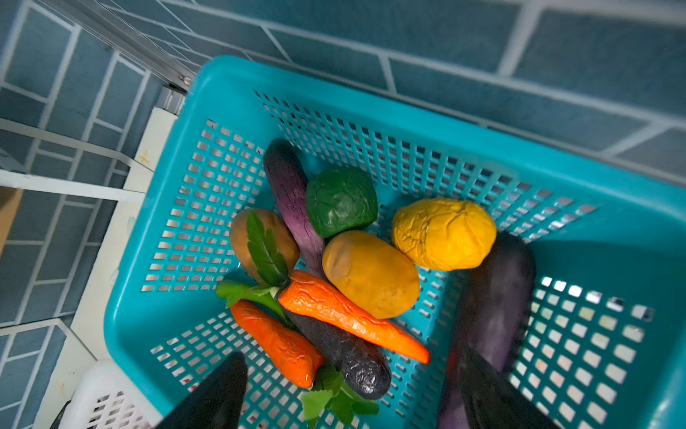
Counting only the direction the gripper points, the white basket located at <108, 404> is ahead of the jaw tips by 8 cm.
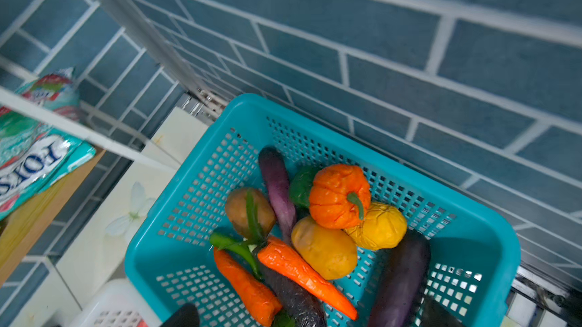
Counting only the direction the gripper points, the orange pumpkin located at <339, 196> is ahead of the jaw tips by 14 cm.
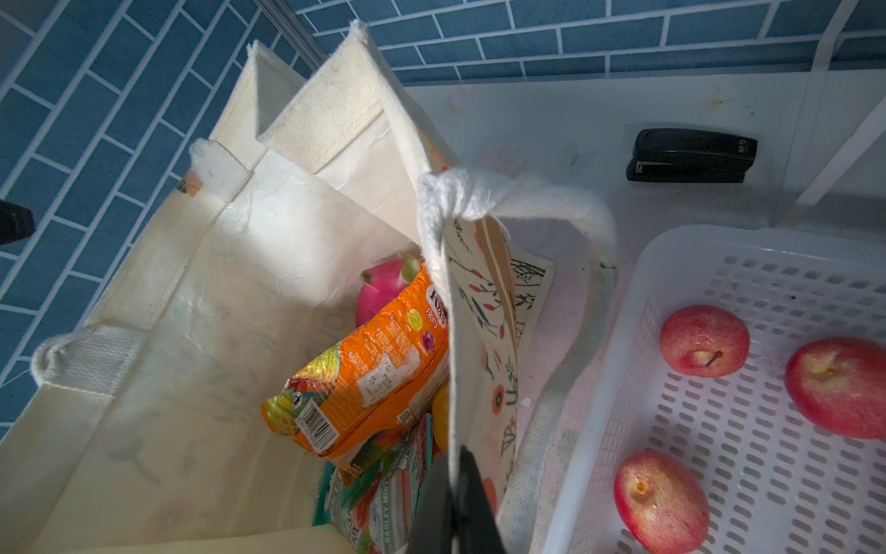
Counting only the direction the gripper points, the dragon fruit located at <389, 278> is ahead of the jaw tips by 18 cm.
